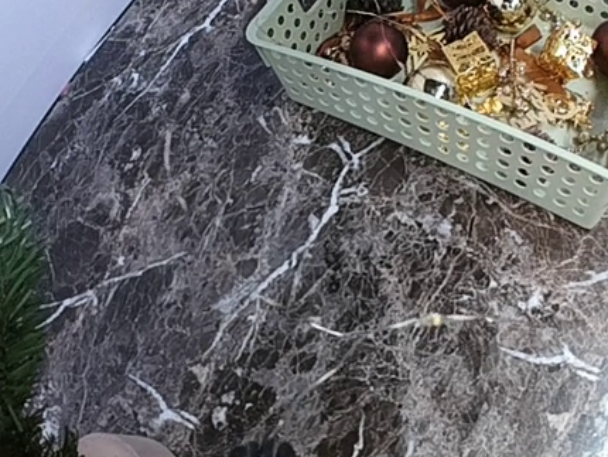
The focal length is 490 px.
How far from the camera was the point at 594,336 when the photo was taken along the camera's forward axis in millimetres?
272

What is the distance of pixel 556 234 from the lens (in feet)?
1.003

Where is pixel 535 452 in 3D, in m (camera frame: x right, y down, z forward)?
(0.144, 0.136, 0.254)

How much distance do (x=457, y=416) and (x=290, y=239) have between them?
6.77 inches

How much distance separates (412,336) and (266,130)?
0.687ft

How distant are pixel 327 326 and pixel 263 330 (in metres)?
0.045

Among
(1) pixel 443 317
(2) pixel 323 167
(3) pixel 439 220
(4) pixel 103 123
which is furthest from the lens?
(4) pixel 103 123

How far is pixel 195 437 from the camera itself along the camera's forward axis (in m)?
0.312

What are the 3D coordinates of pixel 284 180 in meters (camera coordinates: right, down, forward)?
(-0.015, -0.038, 0.381)

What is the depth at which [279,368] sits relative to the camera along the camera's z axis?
0.320 meters

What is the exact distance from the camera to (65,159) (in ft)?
1.522

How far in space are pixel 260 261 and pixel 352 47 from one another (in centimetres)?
18.3

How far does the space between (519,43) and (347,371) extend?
288 millimetres

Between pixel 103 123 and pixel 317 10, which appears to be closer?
pixel 317 10

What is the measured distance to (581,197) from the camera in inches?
10.60

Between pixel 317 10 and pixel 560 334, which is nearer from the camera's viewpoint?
pixel 560 334

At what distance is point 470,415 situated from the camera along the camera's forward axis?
0.905ft

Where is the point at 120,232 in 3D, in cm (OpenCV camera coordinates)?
(-16.0, 0.5, 40.3)

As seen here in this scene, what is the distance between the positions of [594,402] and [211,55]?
449 millimetres

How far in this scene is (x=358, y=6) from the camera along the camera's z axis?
0.406m

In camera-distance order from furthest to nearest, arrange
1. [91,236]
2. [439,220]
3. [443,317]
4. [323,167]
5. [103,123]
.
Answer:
[103,123] > [91,236] > [323,167] > [439,220] > [443,317]

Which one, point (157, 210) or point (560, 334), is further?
point (157, 210)

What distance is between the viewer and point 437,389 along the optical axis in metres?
0.288
